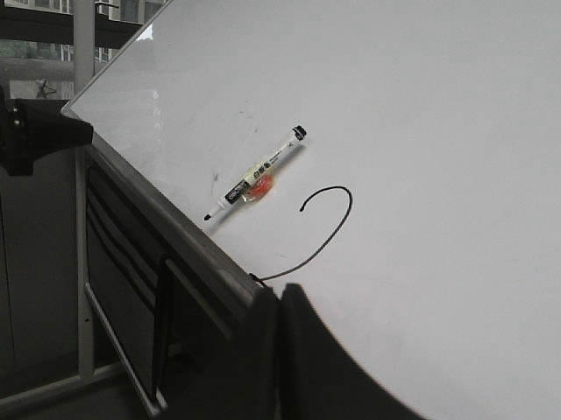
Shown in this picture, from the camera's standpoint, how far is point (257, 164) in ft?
1.458

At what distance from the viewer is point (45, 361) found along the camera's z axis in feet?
4.059

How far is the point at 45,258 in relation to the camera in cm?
109.9

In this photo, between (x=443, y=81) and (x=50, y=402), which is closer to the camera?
(x=443, y=81)

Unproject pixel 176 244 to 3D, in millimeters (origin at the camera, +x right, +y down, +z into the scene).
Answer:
(-125, 51, 501)

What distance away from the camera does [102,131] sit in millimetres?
739

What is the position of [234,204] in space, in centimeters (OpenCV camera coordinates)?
(-5.3, 0.4, 46.3)

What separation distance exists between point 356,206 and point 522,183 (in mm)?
128

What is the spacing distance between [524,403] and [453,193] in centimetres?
15.3

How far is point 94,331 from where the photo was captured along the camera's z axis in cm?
123.2

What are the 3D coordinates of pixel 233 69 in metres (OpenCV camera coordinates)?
(-0.073, -0.190, 0.622)

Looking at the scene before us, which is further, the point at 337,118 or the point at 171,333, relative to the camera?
the point at 171,333

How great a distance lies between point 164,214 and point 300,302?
0.435 meters

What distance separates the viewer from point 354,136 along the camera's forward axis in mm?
426

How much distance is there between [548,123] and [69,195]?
3.356 ft

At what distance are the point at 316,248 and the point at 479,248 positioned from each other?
13.0 centimetres

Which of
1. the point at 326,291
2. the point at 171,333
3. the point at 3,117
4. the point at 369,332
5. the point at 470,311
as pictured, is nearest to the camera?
the point at 470,311

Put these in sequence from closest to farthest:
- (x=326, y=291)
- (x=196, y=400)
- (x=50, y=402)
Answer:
(x=196, y=400)
(x=326, y=291)
(x=50, y=402)

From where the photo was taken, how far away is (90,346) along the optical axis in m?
1.241

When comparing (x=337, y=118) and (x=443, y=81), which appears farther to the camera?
(x=337, y=118)

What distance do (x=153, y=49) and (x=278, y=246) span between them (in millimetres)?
588

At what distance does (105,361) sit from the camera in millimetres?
1305

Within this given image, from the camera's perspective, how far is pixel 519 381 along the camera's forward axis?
24.9cm
